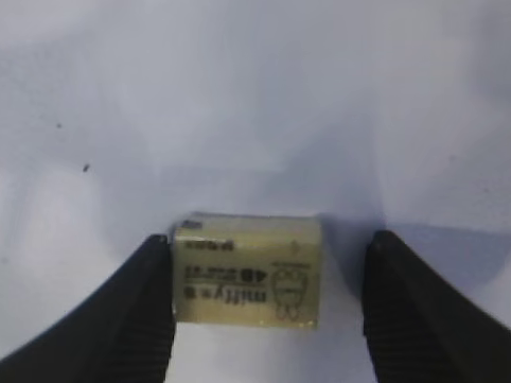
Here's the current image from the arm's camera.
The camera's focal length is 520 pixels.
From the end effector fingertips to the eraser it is 0.011 meters.
